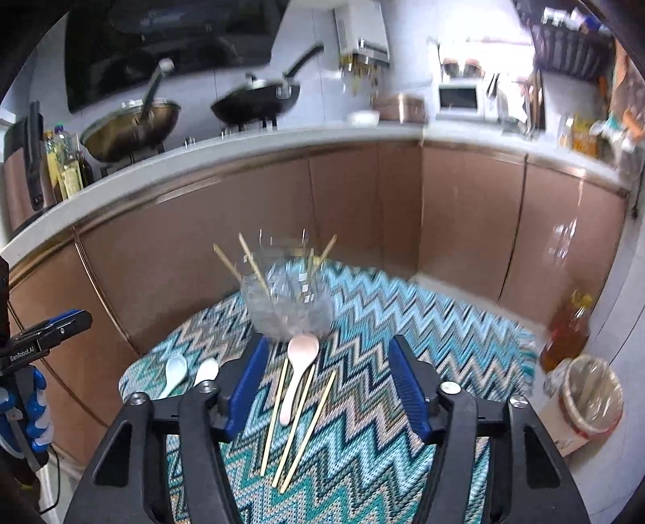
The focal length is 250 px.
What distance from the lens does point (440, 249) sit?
1.063 m

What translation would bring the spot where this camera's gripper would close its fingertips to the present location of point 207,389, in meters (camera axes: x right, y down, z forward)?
(-0.044, 0.004, -0.056)

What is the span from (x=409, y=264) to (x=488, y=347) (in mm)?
907

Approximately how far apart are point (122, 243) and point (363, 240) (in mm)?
753

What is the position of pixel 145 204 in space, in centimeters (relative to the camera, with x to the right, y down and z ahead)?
(-35.0, -13.3, 36.7)

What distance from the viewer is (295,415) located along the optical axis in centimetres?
29.4

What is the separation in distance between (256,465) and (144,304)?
40.5 centimetres

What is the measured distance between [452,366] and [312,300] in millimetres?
248

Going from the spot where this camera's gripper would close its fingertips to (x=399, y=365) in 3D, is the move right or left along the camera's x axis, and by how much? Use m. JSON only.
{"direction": "right", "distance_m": 0.029}

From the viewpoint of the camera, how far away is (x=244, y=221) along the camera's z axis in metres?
0.542

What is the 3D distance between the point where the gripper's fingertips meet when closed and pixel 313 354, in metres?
0.266

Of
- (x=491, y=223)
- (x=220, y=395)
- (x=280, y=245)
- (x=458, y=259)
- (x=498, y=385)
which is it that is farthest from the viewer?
(x=458, y=259)

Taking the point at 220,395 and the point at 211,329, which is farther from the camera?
the point at 211,329

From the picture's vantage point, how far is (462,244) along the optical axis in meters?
0.959

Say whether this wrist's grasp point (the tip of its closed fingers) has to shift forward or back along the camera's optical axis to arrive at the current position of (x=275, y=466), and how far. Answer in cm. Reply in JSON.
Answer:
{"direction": "forward", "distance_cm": 9.9}

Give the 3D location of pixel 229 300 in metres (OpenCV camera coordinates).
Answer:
(-0.221, 0.058, 0.528)

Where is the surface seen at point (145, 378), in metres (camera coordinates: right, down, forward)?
(-0.331, 0.188, 0.330)

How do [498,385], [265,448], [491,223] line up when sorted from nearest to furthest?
[265,448] → [498,385] → [491,223]

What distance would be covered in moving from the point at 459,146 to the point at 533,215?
391 mm

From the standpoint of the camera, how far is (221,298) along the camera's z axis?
56.4cm

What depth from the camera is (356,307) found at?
48.5 cm

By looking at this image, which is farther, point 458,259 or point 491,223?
point 458,259

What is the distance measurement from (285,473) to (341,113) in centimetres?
160.2

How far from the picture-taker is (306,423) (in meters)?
0.282

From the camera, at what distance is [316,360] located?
1.241ft

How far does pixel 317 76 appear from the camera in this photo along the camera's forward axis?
1.067m

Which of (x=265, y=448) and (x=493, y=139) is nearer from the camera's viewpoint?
(x=265, y=448)
